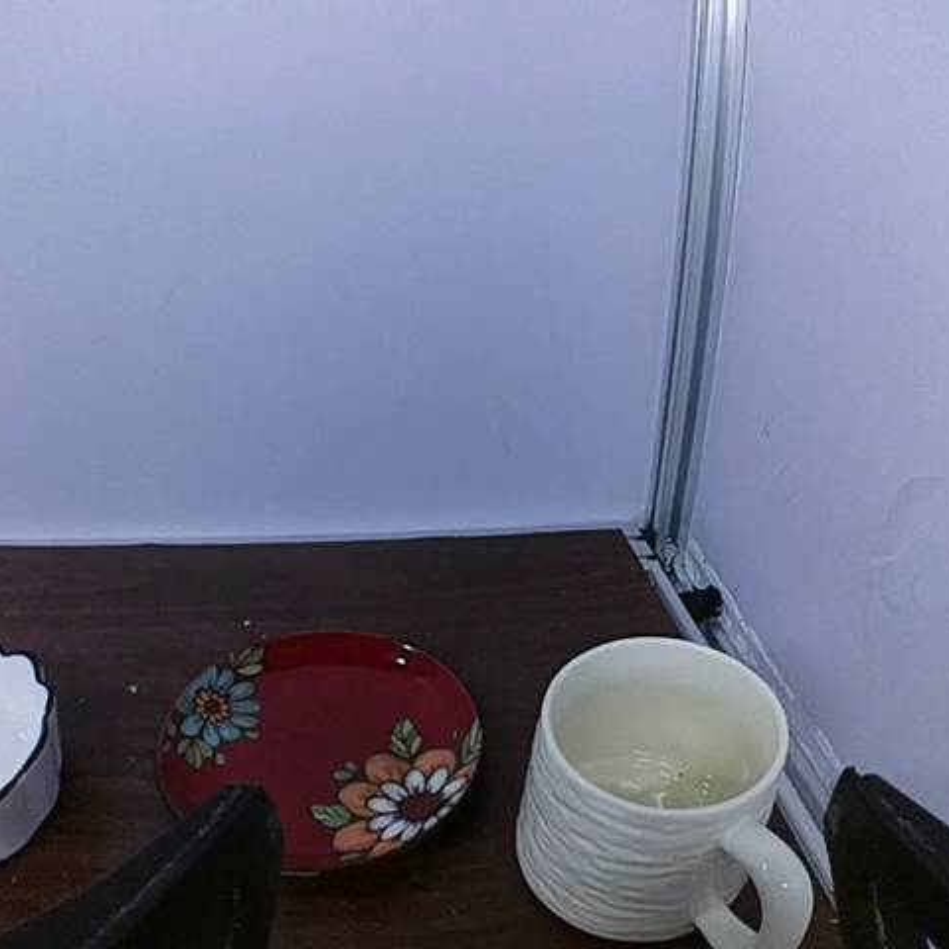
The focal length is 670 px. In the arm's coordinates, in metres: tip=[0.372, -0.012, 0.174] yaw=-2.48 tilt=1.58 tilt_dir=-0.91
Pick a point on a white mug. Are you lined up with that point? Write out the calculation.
White mug: pixel (663, 740)
Spot straight below the gripper: below the image
Gap right in the image ≈ 0.052 m
Gap up in the image ≈ 0.140 m
Image right, in the arm's axes = (cos(yaw), sin(yaw)) = (cos(-2.48), sin(-2.48)) = (-0.789, -0.614)
Image up, in the arm's axes = (-sin(yaw), cos(yaw)) = (0.614, -0.789)
Move = gap right × image right + gap up × image up = 0.052 × (-0.789, -0.614) + 0.140 × (0.614, -0.789) = (0.045, -0.142) m
Goal = tip + move = (0.372, -0.012) + (0.045, -0.142) = (0.417, -0.154) m
Distance to move = √(0.045² + (-0.142)²) = 0.149 m
Lined up (within 0.02 m)? 0.149 ≥ 0.02, so no
